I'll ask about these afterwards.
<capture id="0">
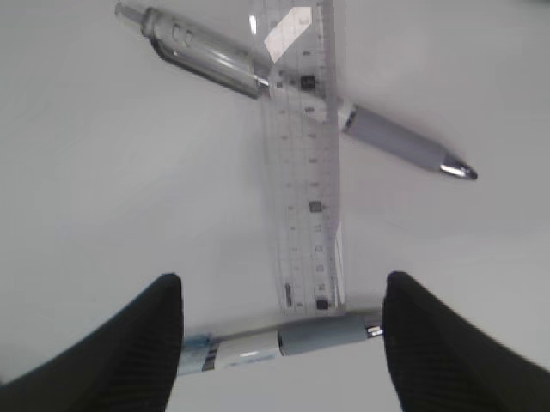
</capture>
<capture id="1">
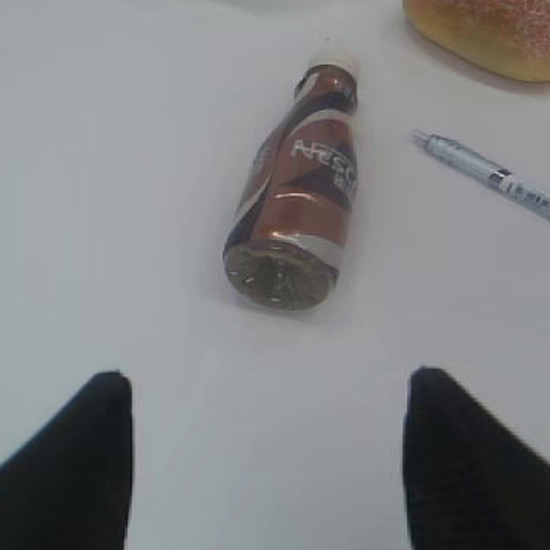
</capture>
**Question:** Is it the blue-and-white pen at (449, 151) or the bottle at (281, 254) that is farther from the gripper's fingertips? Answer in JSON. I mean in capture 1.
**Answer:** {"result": "blue-and-white pen"}

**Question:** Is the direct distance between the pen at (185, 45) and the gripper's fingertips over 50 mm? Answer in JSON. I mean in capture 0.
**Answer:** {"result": true}

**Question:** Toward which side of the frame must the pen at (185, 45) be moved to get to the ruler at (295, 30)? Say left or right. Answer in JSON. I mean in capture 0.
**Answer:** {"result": "right"}

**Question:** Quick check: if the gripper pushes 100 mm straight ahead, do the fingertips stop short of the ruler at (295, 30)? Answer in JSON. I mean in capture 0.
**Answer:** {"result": false}

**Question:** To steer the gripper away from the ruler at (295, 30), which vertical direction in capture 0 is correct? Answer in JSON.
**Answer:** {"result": "down"}

